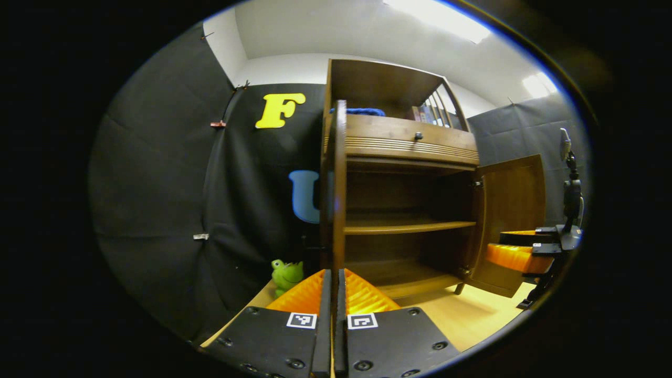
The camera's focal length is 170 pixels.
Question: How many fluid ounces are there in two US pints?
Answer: 32 fluid ounces

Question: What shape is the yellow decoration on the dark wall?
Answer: It is shaped like the capital letter F.

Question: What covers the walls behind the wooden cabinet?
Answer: The walls are mostly covered with black sheeting, with some white wall showing above it.

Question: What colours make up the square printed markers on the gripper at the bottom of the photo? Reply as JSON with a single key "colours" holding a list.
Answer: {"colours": ["black", "white"]}

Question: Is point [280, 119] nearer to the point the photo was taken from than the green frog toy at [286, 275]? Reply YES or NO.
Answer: NO.

